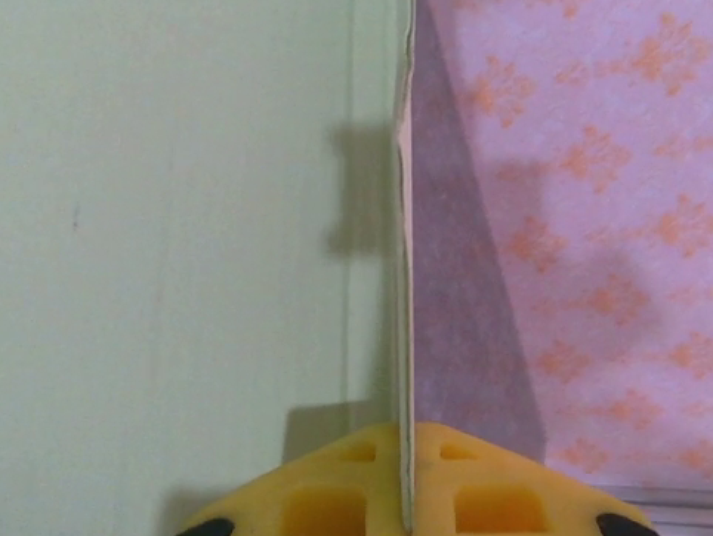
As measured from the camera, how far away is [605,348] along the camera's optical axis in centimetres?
54.7

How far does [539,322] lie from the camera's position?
55.5cm

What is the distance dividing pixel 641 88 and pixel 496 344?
0.769 ft

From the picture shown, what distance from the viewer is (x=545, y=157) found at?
45.6cm

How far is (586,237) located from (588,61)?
15.3cm

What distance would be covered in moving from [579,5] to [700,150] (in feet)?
0.474

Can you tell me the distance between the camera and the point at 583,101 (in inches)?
16.55

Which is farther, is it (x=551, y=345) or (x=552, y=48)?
(x=551, y=345)

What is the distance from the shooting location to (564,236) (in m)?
0.492

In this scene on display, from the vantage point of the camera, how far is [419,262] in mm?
353

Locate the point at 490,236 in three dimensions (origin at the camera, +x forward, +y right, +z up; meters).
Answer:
(0.507, 0.120, 0.029)

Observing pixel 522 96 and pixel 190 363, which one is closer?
pixel 190 363

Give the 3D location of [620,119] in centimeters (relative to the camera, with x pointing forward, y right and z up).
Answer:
(41.8, 20.1, 11.3)

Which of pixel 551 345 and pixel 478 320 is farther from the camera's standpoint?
pixel 551 345

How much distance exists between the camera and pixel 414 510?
0.067 m

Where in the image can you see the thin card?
(153, 178)

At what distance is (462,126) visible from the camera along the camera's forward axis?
0.463 meters

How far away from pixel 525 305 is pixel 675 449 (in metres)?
0.236
